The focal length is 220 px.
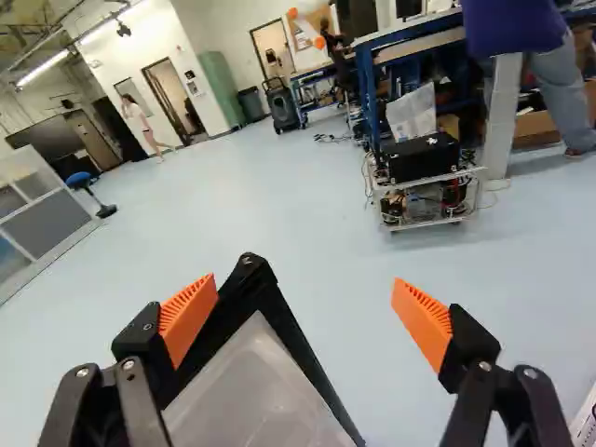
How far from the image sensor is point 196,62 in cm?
534.1

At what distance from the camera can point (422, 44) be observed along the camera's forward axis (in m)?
1.566

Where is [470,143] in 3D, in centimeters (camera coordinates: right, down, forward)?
(146.4, -81.6, 197.8)

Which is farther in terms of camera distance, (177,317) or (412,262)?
(412,262)

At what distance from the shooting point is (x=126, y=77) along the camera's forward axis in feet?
18.475

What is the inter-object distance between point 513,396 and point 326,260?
4.139 feet

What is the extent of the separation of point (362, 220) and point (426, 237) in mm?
433

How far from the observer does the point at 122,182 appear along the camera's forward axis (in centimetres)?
527.7

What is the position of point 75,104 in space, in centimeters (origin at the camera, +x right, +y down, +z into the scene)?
(-663.3, -370.5, 604.5)

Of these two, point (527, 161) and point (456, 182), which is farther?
point (527, 161)

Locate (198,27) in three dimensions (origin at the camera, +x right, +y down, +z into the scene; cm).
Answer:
(-273.2, -516.7, 537.2)

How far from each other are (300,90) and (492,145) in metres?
3.898

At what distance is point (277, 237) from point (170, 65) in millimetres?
6649

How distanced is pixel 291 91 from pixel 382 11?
3448mm

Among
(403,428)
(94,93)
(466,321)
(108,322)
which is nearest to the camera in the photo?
(466,321)

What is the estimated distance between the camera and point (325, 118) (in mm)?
4678

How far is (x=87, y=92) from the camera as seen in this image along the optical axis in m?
6.180

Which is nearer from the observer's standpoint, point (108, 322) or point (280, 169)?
point (108, 322)

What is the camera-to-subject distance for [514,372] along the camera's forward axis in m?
0.103

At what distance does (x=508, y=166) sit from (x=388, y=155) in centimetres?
120.1

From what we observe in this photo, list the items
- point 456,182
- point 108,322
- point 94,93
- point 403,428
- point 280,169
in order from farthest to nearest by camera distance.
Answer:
1. point 94,93
2. point 280,169
3. point 108,322
4. point 456,182
5. point 403,428

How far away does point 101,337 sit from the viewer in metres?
1.364

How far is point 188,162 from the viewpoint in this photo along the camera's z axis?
4.980 m
